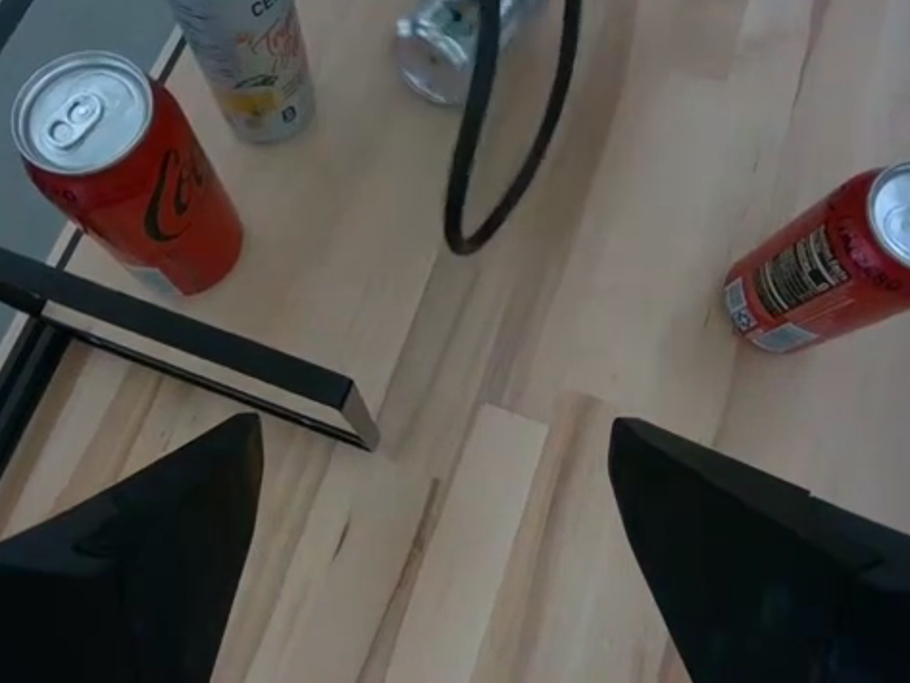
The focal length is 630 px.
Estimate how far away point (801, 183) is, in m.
0.40
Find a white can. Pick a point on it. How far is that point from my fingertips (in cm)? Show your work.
Where the fingertips would meet: pixel (454, 451), depth: about 11.0 cm
White can: pixel (237, 58), depth: about 29.7 cm
Ahead = object depth - fingertip depth = 29.7 - 11.0 = 18.7 cm
Right of the fingertips: about -8.6 cm
Down from the fingertips: about -15.5 cm
Total distance = sqrt(ahead^2 + right^2 + down^2) = sqrt(18.7^2 + (-8.6)^2 + (-15.5)^2) = 25.8 cm
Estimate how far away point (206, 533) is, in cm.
7.7
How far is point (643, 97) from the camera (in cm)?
42.1
